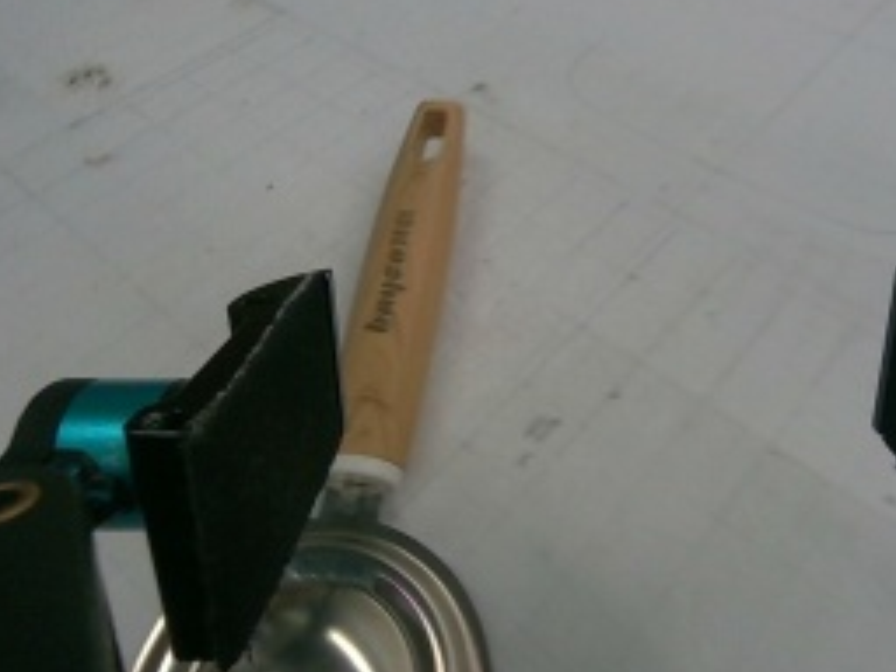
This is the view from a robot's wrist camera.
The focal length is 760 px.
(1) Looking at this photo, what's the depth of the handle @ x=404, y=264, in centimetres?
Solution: About 19.8 cm.
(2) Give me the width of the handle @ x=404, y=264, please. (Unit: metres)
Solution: About 0.021 m.
